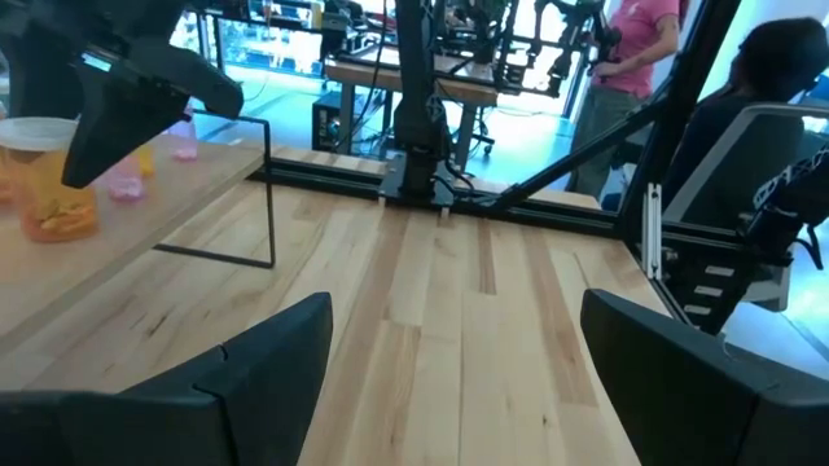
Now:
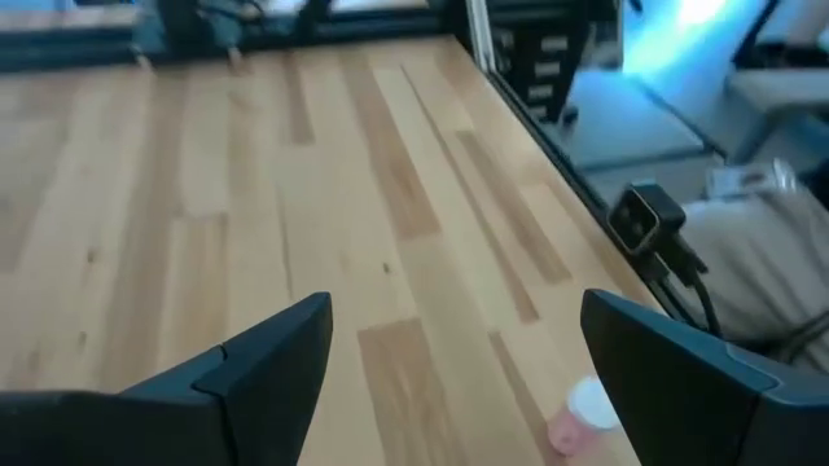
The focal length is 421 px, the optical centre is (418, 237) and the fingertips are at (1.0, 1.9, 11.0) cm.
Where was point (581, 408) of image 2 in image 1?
out of view
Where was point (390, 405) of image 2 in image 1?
out of view
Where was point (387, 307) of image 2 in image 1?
[542, 456]
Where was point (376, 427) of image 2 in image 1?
out of view
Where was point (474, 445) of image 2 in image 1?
out of view
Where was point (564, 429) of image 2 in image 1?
out of view
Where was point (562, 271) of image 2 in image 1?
out of view
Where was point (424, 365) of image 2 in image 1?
out of view
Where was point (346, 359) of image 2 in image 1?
out of view
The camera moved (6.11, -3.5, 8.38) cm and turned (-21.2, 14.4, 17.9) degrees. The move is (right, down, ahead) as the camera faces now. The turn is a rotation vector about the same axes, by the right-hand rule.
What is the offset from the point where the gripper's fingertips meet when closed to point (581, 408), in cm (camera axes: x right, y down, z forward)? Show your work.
Match in image 1: out of view, so can't triangulate
Estimated depth ≈ 21.2 cm
Right of the camera = (x - centre x) × depth / focal length = (581 - 418) × 21.2 / 421 = 8.2 cm
Down from the camera = (y - centre y) × depth / focal length = (408 - 237) × 21.2 / 421 = 8.6 cm
From the fingertips = (right, down, depth) - fingertips = (8.2, 8.6, 21.2) - (1.0, 1.9, 11.0) = (7.2, 6.7, 10.2) cm
Between the fingers? no
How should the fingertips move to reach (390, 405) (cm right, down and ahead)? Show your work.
Match in image 1: out of view, so can't triangulate
Estimated depth ≈ 26.6 cm
Right of the camera = (x - centre x) × depth / focal length = (390 - 418) × 26.6 / 421 = -1.8 cm
Down from the camera = (y - centre y) × depth / focal length = (405 - 237) × 26.6 / 421 = 10.6 cm
From the fingertips = (right, down, depth) - fingertips = (-1.8, 10.6, 26.6) - (1.0, 1.9, 11.0) = (-2.8, 8.7, 15.6) cm
Between the fingers? no
